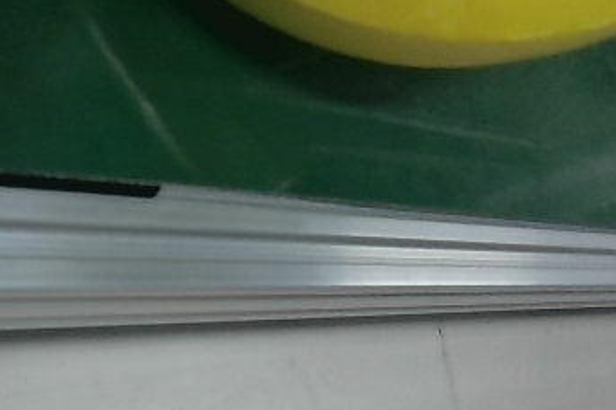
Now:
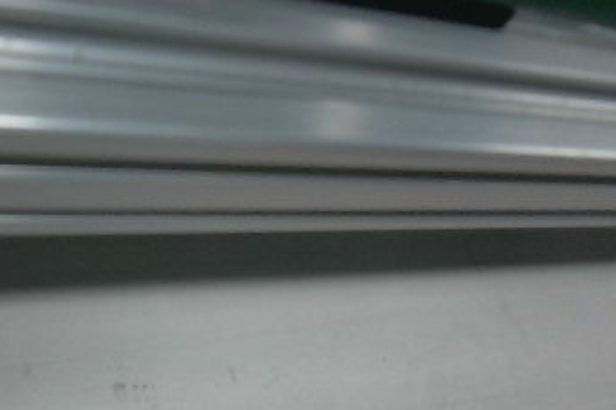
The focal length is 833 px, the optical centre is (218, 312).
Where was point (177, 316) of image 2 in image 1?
out of view
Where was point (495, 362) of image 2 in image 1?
out of view
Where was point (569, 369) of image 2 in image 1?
out of view
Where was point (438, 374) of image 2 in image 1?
out of view
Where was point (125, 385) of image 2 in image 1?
out of view
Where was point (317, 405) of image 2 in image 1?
out of view
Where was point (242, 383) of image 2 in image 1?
out of view
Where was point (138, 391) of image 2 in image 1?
out of view
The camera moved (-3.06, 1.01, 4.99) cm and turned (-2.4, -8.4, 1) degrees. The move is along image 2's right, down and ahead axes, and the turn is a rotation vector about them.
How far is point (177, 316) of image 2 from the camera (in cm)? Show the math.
In image 1: out of view, so can't triangulate
Estimated depth: about 32.0 cm
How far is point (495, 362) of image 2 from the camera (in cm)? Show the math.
In image 1: out of view, so can't triangulate
Estimated depth: about 40.1 cm
